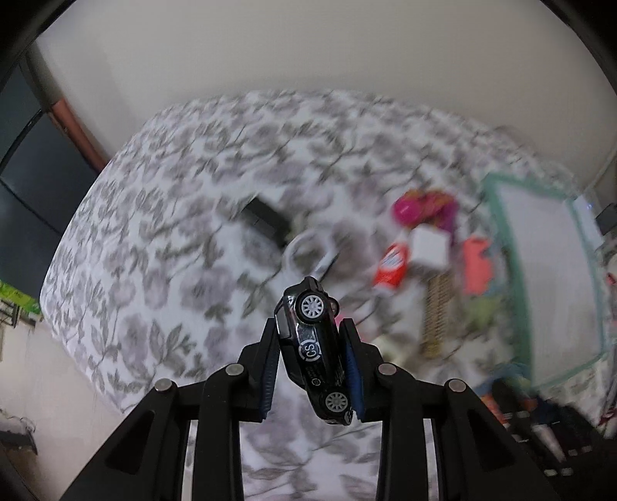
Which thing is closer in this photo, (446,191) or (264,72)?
(446,191)

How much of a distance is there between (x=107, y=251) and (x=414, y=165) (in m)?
0.500

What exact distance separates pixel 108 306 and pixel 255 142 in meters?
0.341

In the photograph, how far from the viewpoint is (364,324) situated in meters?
0.217

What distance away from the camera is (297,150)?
32.3 cm

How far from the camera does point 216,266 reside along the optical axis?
0.256 m

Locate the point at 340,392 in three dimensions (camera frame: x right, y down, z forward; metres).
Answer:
(0.014, 0.055, 0.091)

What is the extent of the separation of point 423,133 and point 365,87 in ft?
0.638

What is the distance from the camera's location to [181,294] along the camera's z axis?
24.6cm

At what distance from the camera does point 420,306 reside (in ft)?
0.714

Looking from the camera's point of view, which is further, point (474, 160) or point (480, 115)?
point (480, 115)

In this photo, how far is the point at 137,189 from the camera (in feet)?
1.118

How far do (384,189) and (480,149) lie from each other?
0.797ft

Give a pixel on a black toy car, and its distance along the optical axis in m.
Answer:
[314, 351], 0.095 m

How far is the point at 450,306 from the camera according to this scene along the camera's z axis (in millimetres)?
213

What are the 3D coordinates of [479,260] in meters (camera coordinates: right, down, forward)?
(0.187, -0.005, 0.209)

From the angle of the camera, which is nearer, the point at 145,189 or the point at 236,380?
the point at 236,380

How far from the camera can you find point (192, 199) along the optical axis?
305 mm
